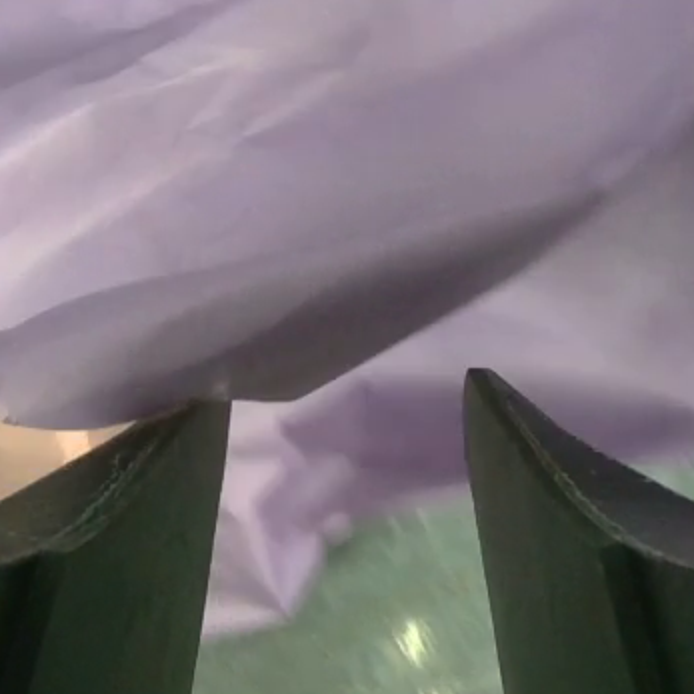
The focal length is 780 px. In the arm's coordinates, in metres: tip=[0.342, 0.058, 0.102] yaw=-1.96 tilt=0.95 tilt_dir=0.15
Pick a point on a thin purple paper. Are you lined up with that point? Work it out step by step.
Thin purple paper: at (615, 135)
Going straight down, the gripper lands at: (482, 342)
Gap right in the picture ~ 0.028 m
Gap up in the picture ~ 0.050 m
Picture right, in the arm's axes = (cos(yaw), sin(yaw)) = (cos(-1.96), sin(-1.96)) = (-0.379, -0.925)
Picture up, in the arm's axes = (-sin(yaw), cos(yaw)) = (0.925, -0.379)
Move = gap right * picture right + gap up * picture up = 0.028 * (-0.379, -0.925) + 0.050 * (0.925, -0.379) = (0.036, -0.045) m
New position = tip + move = (0.342, 0.058) + (0.036, -0.045) = (0.378, 0.013) m
Distance to move = sqrt(0.036**2 + (-0.045)**2) = 0.058 m
Lined up (within 0.02 m)? 0.058 >= 0.02, so no
